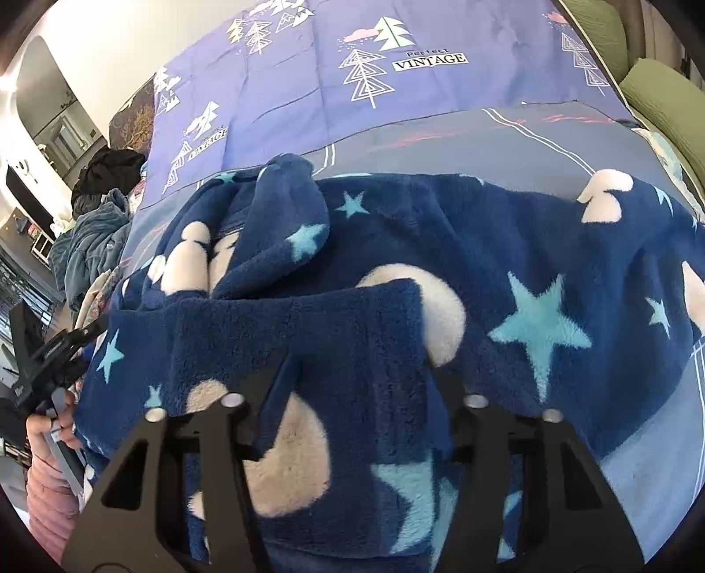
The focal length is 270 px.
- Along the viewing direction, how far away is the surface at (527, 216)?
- 5.2 inches.
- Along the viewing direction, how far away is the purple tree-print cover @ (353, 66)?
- 17.8 inches.
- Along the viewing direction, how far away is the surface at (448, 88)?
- 15.8 inches.
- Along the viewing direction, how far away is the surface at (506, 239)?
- 5.1 inches.
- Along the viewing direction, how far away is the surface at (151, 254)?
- 13.7 inches.
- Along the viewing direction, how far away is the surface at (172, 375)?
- 4.6 inches.
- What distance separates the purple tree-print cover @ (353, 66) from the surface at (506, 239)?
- 21.8 inches.
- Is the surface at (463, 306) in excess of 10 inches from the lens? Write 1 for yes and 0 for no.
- 0
